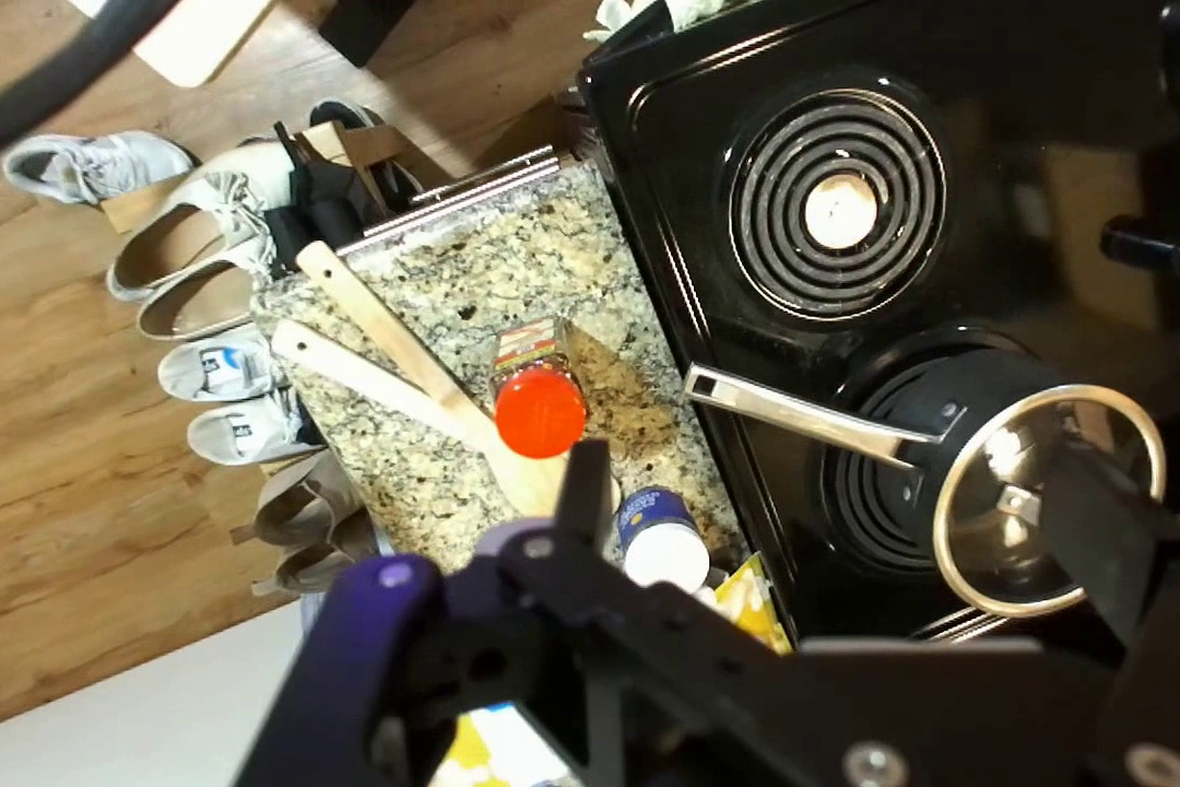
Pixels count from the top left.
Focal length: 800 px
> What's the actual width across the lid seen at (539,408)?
5.5 centimeters
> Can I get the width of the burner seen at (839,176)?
16.5 centimeters
